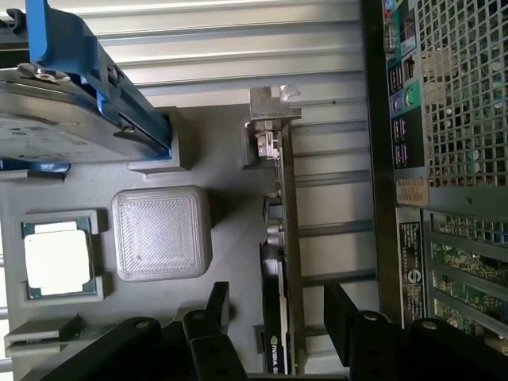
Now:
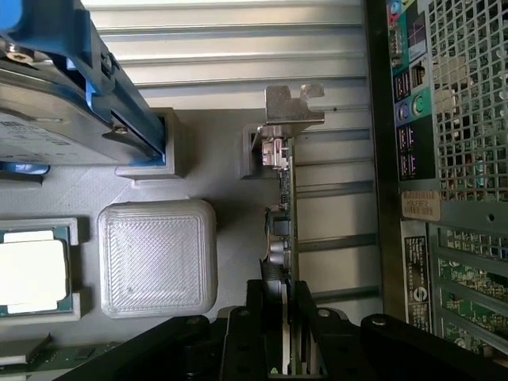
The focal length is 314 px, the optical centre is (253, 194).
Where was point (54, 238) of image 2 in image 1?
[77, 228]
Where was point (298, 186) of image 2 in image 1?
[298, 175]
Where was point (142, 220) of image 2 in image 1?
[146, 201]
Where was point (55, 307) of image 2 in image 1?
[81, 289]
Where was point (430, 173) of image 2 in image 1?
[420, 161]
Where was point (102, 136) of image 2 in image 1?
[114, 135]
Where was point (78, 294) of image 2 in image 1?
[100, 278]
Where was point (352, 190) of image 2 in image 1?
[351, 179]
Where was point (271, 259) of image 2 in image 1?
[268, 241]
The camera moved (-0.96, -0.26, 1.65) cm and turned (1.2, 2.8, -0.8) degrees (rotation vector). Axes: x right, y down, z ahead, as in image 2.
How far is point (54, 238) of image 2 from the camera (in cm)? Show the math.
In image 1: (77, 228)
Lens distortion: small
With the camera's turn undone = (77, 228) rotated by (-1.2, -2.8, 0.8) degrees = (55, 233)
Disparity in y = 233 - 238 = -5 px, too small to triangulate
Estimated depth: about 19.4 cm
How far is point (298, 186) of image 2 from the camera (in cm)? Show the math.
In image 1: (298, 175)
Lens distortion: small
With the camera's turn undone = (298, 175) rotated by (-1.2, -2.8, 0.8) degrees = (283, 182)
Disparity in x = 283 - 298 = -15 px
Pixels from centre = 283 - 253 = 30 px
Depth = (focal length * move right - pixels from centre * move ahead) / disparity = (314 * (-0.96) - 30 * 1.65) / (-15) = (-301.44 - 49.5) / (-15) = -350.94 / (-15) = 23.4 cm
